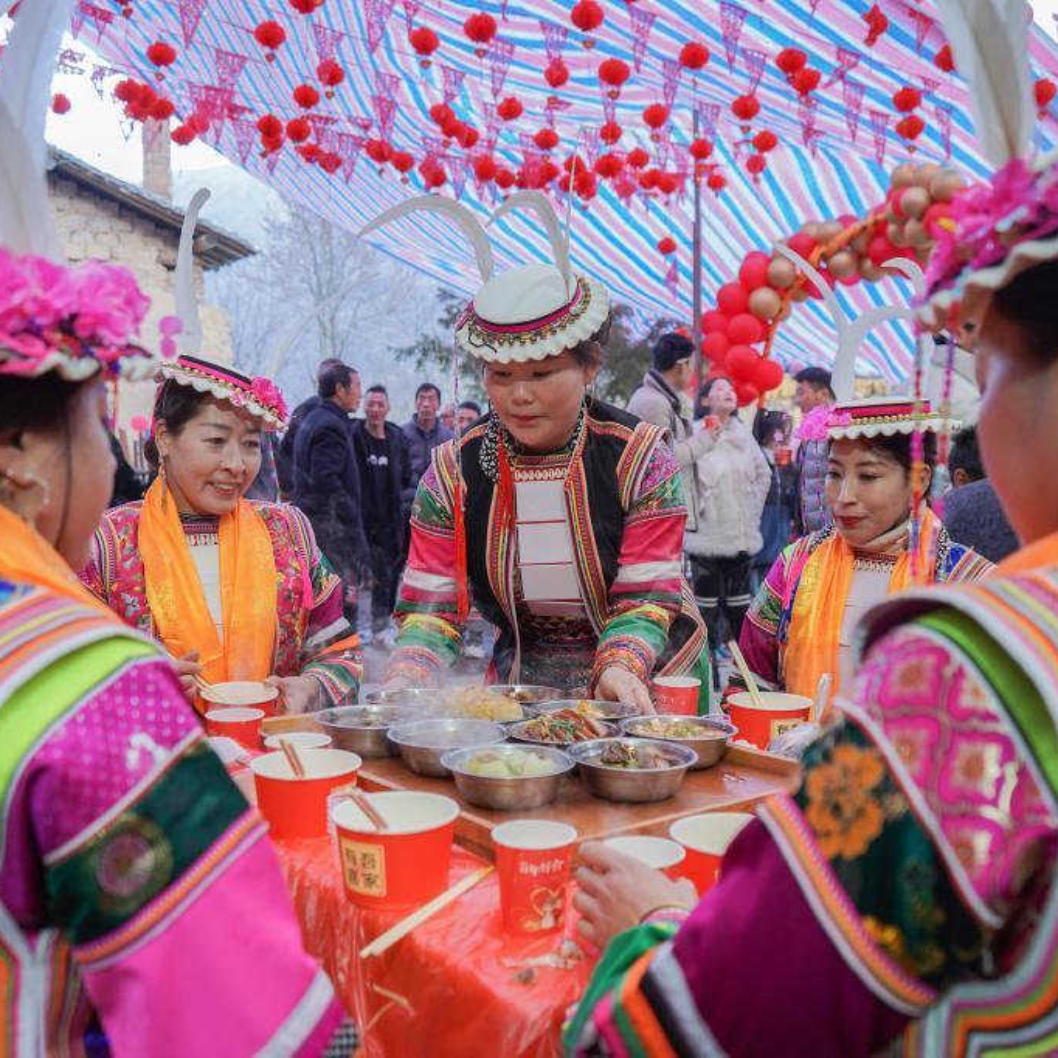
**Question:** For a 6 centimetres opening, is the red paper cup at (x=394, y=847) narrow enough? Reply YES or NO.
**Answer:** NO

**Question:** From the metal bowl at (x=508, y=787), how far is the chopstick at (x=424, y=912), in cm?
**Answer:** 23.4 centimetres

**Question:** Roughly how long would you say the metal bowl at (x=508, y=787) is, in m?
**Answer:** 0.125 metres

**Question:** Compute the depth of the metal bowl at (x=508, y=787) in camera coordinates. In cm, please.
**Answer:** 150.7 centimetres

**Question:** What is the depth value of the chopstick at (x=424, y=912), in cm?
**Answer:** 130.0 centimetres

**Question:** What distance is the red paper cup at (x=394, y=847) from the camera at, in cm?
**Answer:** 130.0 centimetres

